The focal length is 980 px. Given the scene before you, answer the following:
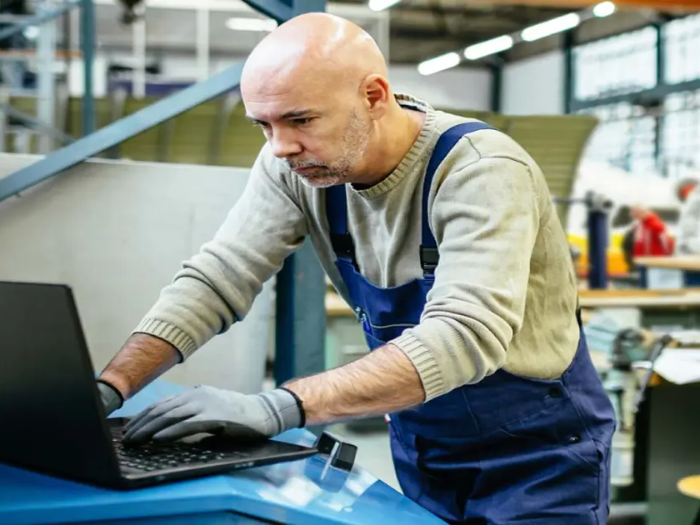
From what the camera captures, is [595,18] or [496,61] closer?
[595,18]

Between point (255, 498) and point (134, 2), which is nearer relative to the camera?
point (255, 498)

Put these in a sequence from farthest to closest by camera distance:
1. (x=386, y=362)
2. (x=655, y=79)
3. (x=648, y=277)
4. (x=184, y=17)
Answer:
(x=655, y=79), (x=184, y=17), (x=648, y=277), (x=386, y=362)

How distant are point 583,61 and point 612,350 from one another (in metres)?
13.6

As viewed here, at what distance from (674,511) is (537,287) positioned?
1904 mm

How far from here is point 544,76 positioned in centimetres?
1657

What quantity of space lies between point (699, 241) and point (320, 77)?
19.2 feet

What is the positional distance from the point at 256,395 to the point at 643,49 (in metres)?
14.3

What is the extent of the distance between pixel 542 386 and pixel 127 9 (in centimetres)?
679

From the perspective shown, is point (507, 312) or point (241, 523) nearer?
point (241, 523)

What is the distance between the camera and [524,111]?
17.2m

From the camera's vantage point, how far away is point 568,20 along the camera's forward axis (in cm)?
1232

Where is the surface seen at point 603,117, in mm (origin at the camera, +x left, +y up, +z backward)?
(-3894, 2218, -14912)

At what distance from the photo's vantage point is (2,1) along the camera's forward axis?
322 inches

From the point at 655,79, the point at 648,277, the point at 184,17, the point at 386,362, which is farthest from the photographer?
the point at 655,79

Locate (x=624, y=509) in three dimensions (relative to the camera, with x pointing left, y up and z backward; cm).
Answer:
(-95, -86, -337)

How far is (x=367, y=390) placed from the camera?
1101mm

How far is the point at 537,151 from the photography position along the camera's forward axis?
7.53 meters

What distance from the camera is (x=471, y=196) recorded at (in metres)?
1.21

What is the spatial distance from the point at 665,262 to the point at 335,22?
16.7ft

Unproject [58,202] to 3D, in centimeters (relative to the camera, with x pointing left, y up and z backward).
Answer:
(56, 12, -190)

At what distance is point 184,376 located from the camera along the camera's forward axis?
6.45 ft

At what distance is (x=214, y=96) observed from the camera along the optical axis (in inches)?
70.4
